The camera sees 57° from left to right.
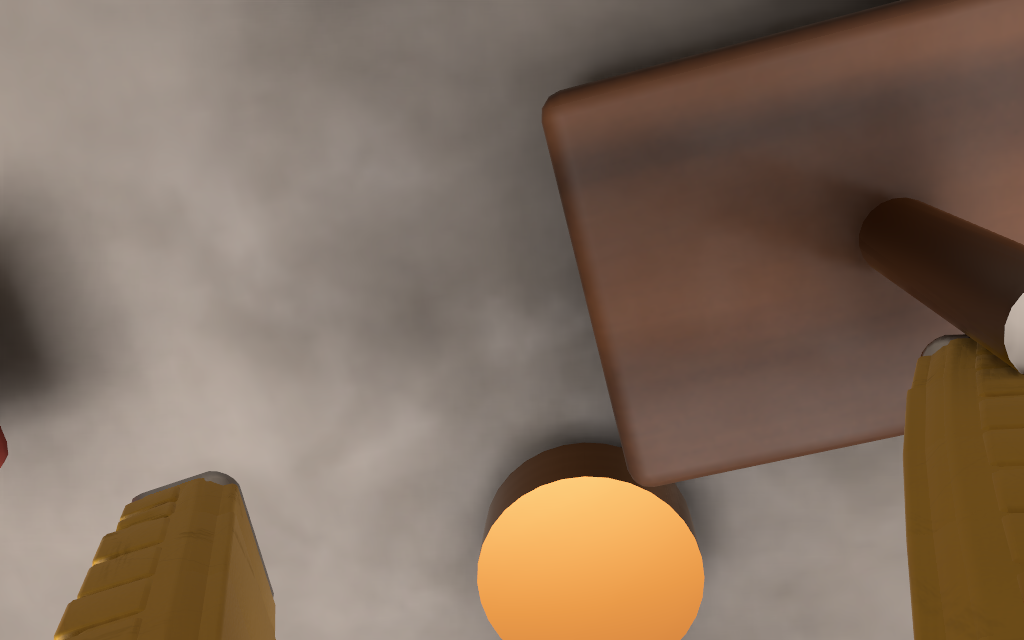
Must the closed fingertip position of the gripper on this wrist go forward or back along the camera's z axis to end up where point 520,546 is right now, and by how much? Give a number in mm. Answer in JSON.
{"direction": "forward", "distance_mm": 60}

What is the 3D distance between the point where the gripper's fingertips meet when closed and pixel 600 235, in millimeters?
56

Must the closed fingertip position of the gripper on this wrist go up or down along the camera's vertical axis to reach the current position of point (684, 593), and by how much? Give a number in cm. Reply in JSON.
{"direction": "down", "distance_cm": 3.7}

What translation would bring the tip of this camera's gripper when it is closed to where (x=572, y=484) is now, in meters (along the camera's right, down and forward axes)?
(0.003, 0.010, 0.055)

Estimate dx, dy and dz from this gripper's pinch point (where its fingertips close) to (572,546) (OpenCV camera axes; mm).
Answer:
(3, 25, 59)

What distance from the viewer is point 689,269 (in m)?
0.198

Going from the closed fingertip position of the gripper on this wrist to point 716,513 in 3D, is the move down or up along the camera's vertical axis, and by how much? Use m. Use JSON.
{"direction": "down", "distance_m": 0.021}

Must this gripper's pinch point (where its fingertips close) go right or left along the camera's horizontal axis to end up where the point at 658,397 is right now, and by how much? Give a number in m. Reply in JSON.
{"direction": "right", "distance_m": 0.020}

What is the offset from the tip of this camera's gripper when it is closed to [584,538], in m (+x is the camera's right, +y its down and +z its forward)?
(0.006, 0.023, 0.059)

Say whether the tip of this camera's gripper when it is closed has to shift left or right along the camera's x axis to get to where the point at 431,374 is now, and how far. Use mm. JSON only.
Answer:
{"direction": "left", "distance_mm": 31}

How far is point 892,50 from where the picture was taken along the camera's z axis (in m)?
0.184

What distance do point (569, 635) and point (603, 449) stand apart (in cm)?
4.6

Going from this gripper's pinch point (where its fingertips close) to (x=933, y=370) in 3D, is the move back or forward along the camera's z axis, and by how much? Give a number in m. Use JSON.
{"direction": "back", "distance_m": 0.022}

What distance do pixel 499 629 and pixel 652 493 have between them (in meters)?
0.052

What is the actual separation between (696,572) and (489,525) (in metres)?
0.050

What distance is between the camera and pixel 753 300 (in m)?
0.199

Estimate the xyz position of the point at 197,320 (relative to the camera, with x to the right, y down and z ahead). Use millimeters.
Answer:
(-78, 0, 237)

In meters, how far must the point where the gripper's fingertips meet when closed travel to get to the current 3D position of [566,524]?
0.061

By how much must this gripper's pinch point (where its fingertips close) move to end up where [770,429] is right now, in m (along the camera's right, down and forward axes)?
(0.045, -0.004, 0.041)

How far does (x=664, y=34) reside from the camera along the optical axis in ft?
0.695
